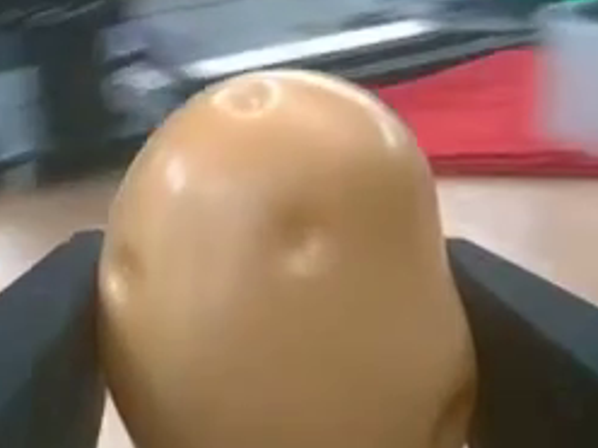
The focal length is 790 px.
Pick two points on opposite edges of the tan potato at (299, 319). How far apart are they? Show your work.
True size ~ 4.0 cm
Edges: (107, 366), (452, 282)
Size in pixels = sqrt((452 - 107)**2 + (366 - 282)**2) = 355 px
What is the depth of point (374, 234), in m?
0.083
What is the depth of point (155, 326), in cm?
8.4
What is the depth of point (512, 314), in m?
0.079
